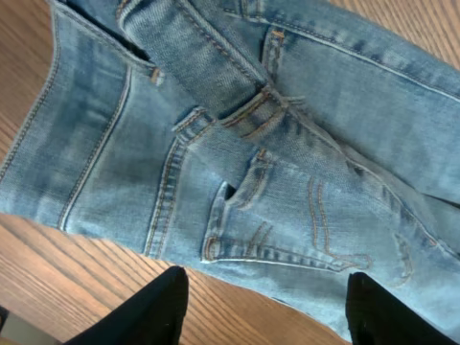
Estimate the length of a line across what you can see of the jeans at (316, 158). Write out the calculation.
Physical size ≈ 19.1 cm
Edges: (266, 295), (367, 22)
Size in the image = √((367 − 266)² + (295 − 22)²) = 291 px
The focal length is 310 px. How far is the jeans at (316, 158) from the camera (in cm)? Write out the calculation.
Depth = focal length × physical size / size in the image = 310 × 19.1 / 291 = 20.3 cm
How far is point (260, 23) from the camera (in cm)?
17.9
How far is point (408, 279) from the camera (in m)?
0.24
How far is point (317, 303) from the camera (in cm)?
23.2
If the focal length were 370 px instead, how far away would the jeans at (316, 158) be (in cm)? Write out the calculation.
Depth = focal length × physical size / size in the image = 370 × 19.1 / 291 = 24.3 cm
